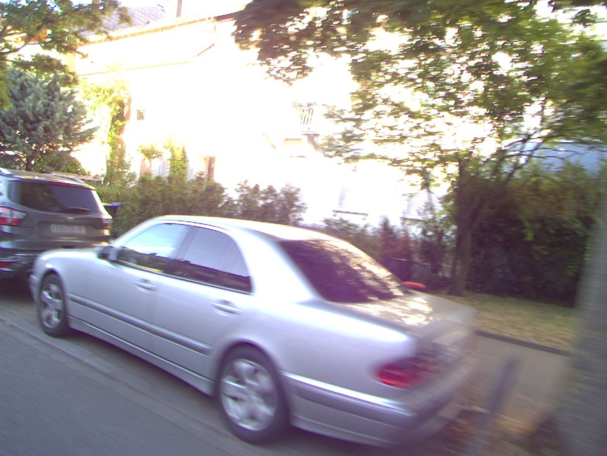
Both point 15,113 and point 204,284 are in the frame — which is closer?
point 204,284

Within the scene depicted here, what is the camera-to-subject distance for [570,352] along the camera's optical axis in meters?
6.61

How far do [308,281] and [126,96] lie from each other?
25.0 m

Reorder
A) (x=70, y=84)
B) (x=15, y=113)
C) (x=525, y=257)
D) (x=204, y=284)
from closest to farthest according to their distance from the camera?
(x=204, y=284)
(x=525, y=257)
(x=70, y=84)
(x=15, y=113)

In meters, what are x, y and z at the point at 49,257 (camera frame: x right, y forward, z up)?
(-2.92, 5.15, -0.32)

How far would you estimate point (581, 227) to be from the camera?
10108mm

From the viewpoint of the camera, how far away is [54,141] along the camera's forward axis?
16456 millimetres

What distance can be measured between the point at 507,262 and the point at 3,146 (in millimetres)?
17076

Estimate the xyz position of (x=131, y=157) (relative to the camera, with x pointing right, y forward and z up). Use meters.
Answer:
(-7.63, 19.93, 3.01)

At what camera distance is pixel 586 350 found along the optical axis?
267 inches

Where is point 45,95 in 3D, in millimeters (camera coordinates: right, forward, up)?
(-9594, 16583, 4709)

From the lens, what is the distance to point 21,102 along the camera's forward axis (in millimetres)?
16243

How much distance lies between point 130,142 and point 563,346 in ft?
75.2

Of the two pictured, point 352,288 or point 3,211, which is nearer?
point 352,288

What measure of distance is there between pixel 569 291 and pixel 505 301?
5.75 feet

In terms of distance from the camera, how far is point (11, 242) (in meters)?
5.52

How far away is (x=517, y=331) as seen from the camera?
7.43 metres

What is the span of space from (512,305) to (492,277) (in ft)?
5.09

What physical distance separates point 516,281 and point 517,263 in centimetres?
113

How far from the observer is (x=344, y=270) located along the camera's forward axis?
347cm

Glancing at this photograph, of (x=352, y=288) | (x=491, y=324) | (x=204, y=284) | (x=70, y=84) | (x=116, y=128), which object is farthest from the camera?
(x=116, y=128)

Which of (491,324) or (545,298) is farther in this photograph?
(545,298)

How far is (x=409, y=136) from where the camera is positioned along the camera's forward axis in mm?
9527
